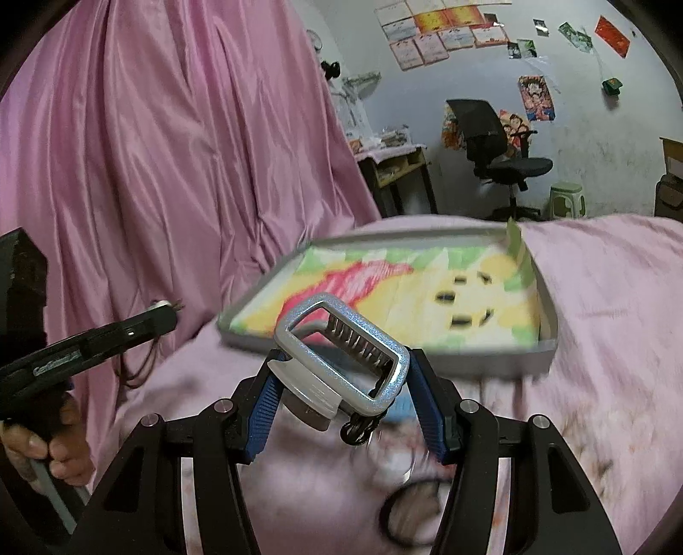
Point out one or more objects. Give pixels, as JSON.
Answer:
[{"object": "dark hair tie", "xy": [410, 512]}]

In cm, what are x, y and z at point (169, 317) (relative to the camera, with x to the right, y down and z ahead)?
(-13.0, 2.2, 16.3)

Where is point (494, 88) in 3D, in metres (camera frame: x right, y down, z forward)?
(1.103, -1.454, 1.250)

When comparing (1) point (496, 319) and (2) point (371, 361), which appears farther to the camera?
(1) point (496, 319)

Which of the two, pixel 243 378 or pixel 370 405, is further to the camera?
pixel 243 378

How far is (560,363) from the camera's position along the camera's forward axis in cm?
15.1

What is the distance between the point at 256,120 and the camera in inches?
32.88

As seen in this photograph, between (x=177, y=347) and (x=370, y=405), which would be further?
(x=177, y=347)

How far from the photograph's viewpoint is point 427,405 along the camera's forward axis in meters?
0.08

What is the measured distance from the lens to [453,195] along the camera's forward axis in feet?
6.16

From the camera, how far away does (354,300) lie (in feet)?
1.04

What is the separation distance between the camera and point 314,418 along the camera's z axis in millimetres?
98

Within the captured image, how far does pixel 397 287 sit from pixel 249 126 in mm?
885

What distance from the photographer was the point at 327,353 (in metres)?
0.22

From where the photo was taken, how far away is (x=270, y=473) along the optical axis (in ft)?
0.46

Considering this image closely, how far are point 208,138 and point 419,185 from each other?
5.766 feet

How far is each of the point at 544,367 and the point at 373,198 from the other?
3.187 ft

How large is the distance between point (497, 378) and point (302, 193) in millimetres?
951
